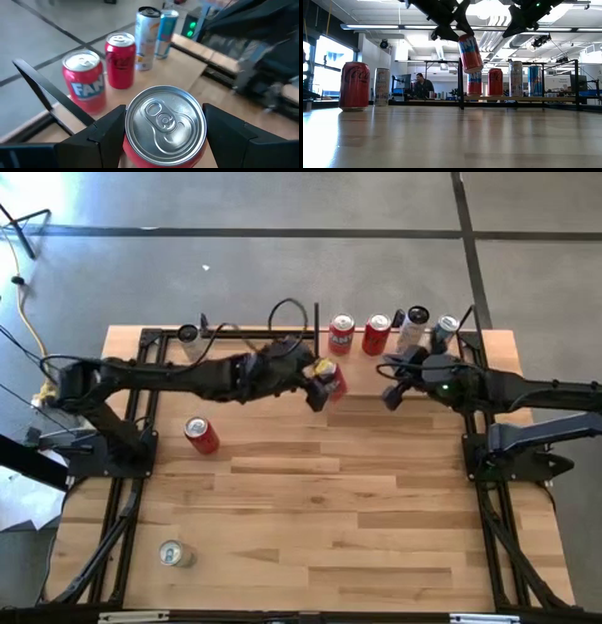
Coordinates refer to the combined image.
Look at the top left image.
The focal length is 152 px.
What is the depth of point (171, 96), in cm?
10.3
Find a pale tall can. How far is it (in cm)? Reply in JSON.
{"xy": [146, 38], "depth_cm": 34.6}
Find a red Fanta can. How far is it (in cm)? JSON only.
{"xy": [85, 80], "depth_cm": 23.4}
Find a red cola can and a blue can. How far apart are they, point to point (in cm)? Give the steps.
Red cola can: at (120, 58), depth ≈ 29.8 cm
Blue can: at (165, 28), depth ≈ 39.0 cm
Difference across the image ≈ 13.7 cm
Depth difference = 39.0 − 29.8 = 9.2 cm
Distance = √(difference across the image² + depth difference²) = √(13.7² + 9.2²) = 16.5 cm
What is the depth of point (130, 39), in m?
0.299
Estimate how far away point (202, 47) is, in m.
0.618
